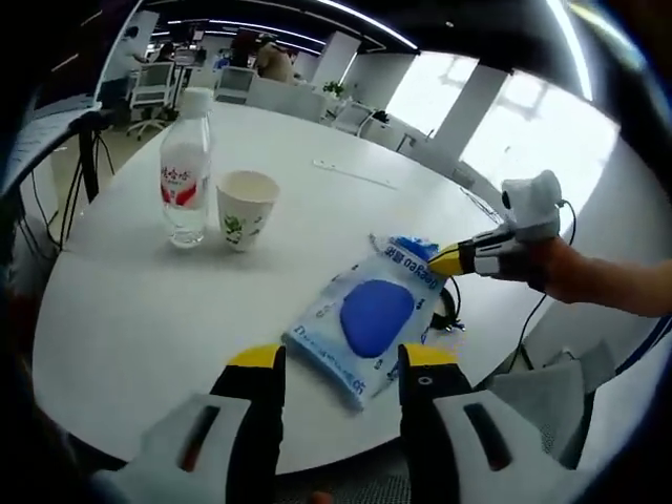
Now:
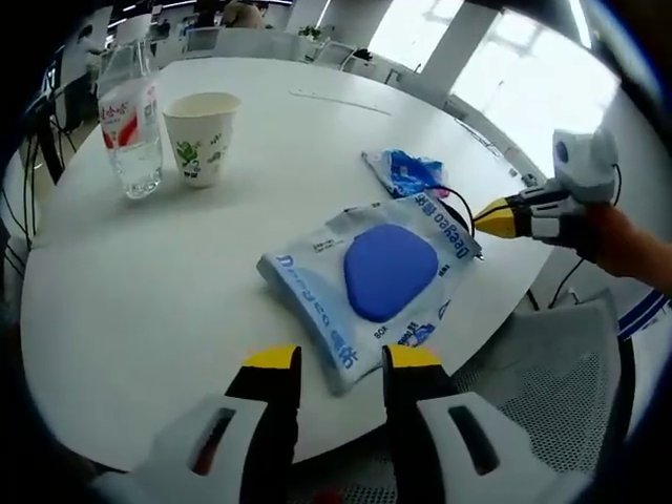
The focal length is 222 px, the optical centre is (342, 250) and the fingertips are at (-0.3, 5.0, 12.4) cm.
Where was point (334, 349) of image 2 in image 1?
[348, 383]
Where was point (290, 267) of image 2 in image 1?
[306, 333]
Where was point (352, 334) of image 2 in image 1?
[357, 370]
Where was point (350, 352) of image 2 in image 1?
[359, 383]
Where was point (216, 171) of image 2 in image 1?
[253, 241]
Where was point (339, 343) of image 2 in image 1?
[350, 378]
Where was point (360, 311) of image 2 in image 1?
[358, 351]
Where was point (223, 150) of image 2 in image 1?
[261, 228]
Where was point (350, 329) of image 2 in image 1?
[355, 367]
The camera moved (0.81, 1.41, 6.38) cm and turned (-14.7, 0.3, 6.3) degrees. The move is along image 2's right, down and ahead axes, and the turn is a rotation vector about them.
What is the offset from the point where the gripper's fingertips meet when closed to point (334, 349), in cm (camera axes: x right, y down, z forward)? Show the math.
In image 1: (348, 383)
Lens distortion: too large to triangulate
Estimated depth ≈ 13.6 cm
Right of the camera ≈ -0.6 cm
Down from the camera ≈ 6.5 cm
Offset = (right, down, depth) - fingertips = (-0.6, 6.5, 13.6) - (-0.3, 5.0, 12.4) = (-0.3, 1.5, 1.2) cm
Between the fingers? maybe
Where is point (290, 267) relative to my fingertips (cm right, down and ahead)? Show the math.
In image 1: (306, 333)
Lens distortion: small
With the camera's turn undone = (306, 333) rotated by (14.7, -0.3, -6.3) degrees = (313, 276)
Parallax in x = 313 - 290 = 23 px
Pixels from centre = 313 - 342 = -29 px
Depth = (focal length × move right - pixels from centre × move ahead) / parallax = (222 × 0.81 - (-29) × 6.38) / 23 = (179.82 - (-185.02)) / 23 = 364.84 / 23 = 15.9 cm
Right of the camera = (x - centre x) × depth / focal length = (290 - 342) × 15.9 / 222 = -3.7 cm
Down from the camera = (y - centre y) × depth / focal length = (267 - 250) × 15.9 / 222 = 1.2 cm
Offset = (right, down, depth) - fingertips = (-3.7, 1.2, 15.9) - (-0.3, 5.0, 12.4) = (-3.4, -3.8, 3.5) cm
Between the fingers? no
